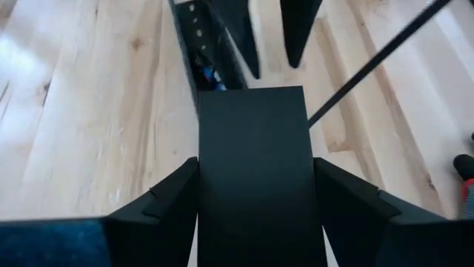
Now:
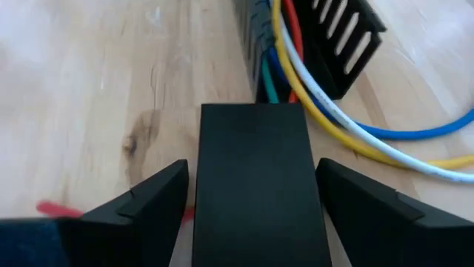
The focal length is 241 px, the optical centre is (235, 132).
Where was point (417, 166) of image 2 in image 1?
out of view
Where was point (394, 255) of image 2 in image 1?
on the gripper
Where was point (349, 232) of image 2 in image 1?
on the gripper
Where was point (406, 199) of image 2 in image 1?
on the gripper
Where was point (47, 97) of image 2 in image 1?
out of view
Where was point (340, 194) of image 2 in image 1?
on the gripper
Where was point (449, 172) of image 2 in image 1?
out of view
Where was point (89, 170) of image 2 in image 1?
out of view
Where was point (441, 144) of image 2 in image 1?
out of view
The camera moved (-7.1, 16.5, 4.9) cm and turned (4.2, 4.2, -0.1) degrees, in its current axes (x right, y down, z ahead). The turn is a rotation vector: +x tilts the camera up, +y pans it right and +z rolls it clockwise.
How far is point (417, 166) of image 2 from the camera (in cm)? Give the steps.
Match in image 1: out of view, so can't triangulate
Depth ~ 11.0 cm
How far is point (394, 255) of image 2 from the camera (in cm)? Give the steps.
Match in image 1: it moves with the camera, so can't triangulate
Depth ~ 6.5 cm
